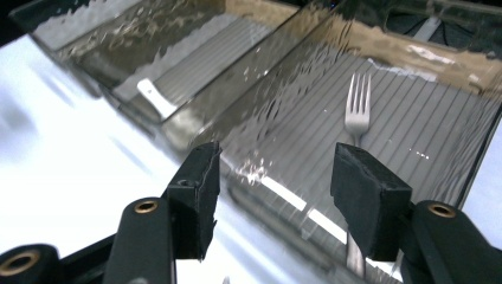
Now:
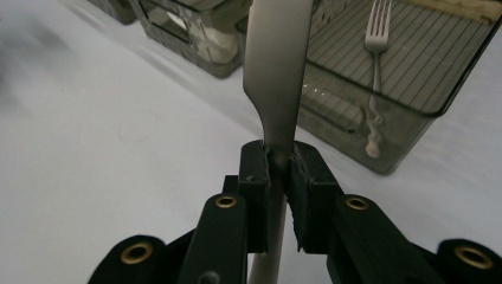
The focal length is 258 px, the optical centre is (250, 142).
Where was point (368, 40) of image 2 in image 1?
[348, 120]
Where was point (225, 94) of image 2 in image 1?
hidden
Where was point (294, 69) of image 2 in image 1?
moved
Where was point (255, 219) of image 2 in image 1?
on the gripper
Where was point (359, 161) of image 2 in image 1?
out of view
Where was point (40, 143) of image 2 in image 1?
out of view
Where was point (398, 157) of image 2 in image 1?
out of view
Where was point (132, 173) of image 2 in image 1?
out of view
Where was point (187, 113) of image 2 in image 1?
hidden
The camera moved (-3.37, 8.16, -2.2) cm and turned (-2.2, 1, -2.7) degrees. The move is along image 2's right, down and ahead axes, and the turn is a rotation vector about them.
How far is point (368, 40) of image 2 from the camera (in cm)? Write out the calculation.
Same point in image 1: (348, 120)
Lens distortion: small
Corrected for the turn = (348, 120) rotated by (2.2, -1, 2.7) degrees = (344, 115)
Shift in y = 115 - 40 = 75 px
Pixels from centre = 115 - 142 = -27 px
Depth = (focal length * move down - pixels from centre * move ahead) / shift = (258 * 8.16 - (-27) * (-2.2)) / 75 = (2105.28 - 59.4) / 75 = 2045.88 / 75 = 27.3 cm
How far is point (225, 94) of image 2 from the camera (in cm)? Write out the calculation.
Same point in image 1: hidden, so can't triangulate
Estimated depth ≈ 26.1 cm
